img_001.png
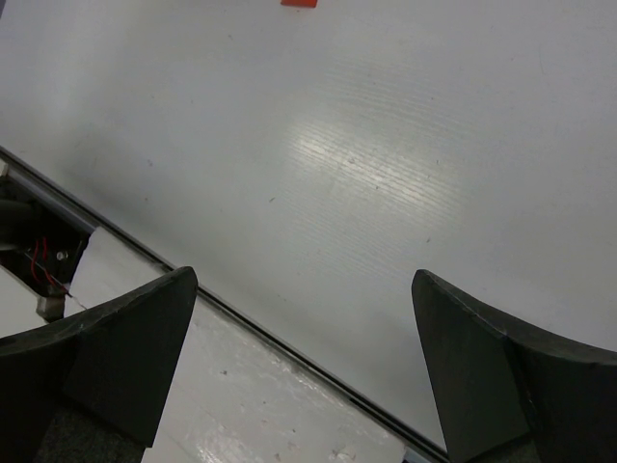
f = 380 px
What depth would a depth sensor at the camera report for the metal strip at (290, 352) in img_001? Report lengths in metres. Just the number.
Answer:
0.339
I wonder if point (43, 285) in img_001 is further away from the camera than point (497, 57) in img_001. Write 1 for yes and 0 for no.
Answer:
1
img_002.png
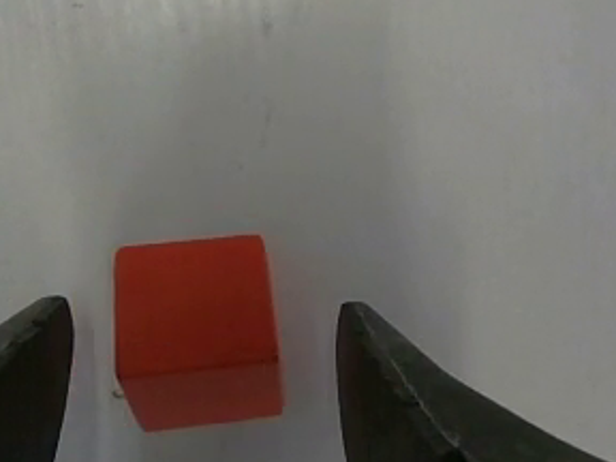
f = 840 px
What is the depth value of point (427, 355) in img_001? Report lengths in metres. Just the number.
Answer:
0.129
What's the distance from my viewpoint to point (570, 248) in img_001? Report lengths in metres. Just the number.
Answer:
0.255
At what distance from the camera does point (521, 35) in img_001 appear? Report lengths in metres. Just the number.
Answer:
0.275
